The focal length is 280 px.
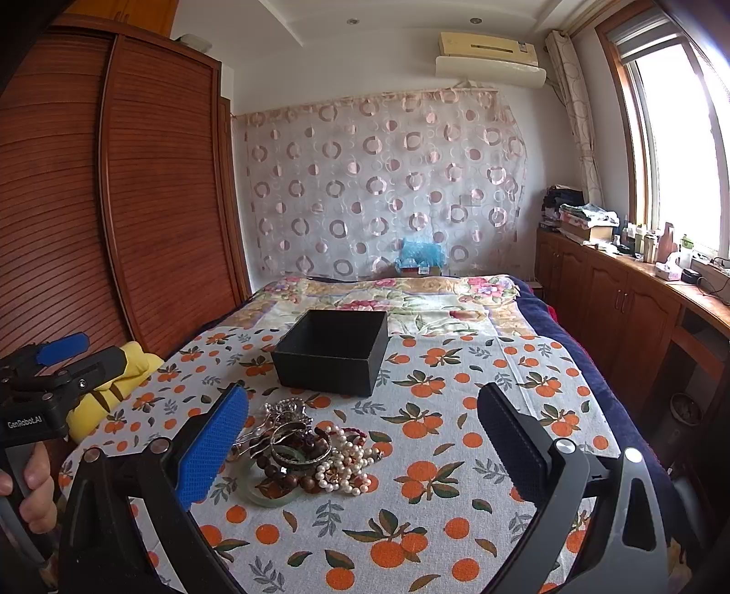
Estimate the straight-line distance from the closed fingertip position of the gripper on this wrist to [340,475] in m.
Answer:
0.145

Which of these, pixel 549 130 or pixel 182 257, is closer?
pixel 182 257

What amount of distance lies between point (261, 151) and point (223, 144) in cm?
89.6

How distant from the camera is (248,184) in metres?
2.111

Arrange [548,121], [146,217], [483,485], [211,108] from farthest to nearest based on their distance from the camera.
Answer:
[548,121]
[211,108]
[146,217]
[483,485]

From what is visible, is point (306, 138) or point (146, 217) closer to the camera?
point (146, 217)

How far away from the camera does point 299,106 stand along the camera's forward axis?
181.0 centimetres

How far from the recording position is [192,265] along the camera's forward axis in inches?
42.84

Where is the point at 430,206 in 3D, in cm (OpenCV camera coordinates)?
(51.8, -77.9, 202.6)

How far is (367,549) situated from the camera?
0.159m

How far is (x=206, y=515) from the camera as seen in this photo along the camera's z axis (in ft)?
0.585

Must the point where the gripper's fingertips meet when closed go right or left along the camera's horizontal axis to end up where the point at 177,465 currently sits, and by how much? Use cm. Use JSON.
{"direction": "left", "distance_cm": 5.2}

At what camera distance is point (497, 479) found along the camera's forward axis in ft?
0.662

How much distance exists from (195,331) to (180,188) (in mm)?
642

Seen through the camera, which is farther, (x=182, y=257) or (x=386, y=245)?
(x=386, y=245)

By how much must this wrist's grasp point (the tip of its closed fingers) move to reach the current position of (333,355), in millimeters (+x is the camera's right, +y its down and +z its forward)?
(-47, 35, 294)

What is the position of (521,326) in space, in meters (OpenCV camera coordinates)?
(0.634, 0.072, 1.004)

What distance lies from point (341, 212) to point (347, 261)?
15.73 inches

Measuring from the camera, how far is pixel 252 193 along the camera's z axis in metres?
2.142

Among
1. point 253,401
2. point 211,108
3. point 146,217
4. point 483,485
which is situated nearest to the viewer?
point 483,485

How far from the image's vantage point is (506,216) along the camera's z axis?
6.227ft

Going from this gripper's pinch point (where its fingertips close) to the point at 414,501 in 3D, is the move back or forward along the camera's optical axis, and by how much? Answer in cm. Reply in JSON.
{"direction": "forward", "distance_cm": 6.9}

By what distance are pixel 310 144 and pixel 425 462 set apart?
7.451 ft

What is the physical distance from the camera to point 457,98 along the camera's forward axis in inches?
63.48

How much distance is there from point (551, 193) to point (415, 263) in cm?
123.6

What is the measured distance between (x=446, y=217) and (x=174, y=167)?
1.845m

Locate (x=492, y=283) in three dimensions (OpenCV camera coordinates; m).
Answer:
(0.690, -0.132, 1.398)
